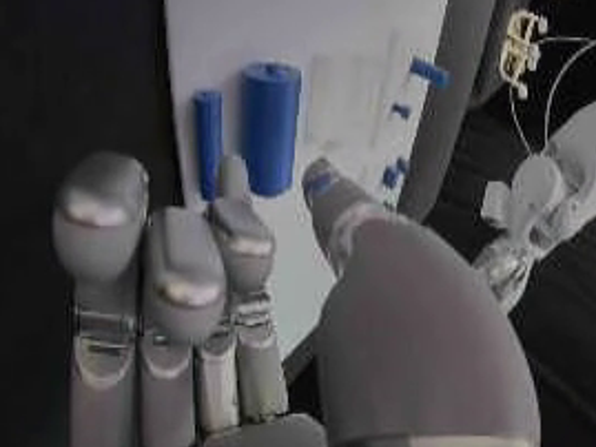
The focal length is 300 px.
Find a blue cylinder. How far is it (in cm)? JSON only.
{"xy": [271, 91], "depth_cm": 14.7}
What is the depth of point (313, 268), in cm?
32.5
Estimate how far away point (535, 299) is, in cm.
116.0
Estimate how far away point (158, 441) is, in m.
0.085
